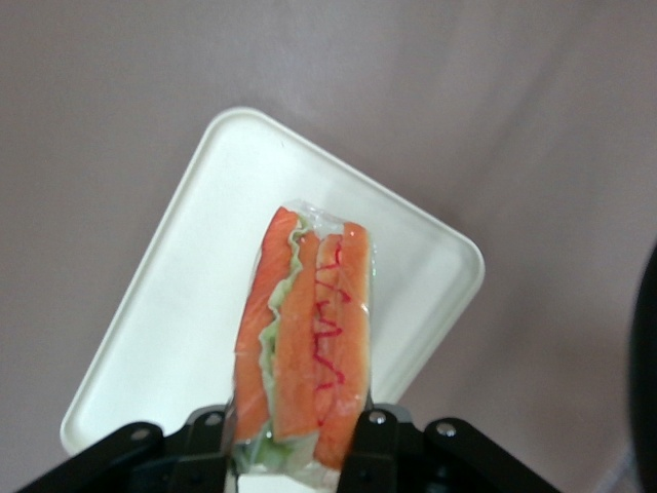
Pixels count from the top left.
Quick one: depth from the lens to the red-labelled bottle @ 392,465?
red-labelled bottle not found
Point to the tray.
174,318
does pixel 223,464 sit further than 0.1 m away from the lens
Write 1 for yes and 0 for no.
0
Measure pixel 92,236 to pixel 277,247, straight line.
0.253 m
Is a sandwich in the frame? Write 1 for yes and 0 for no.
1
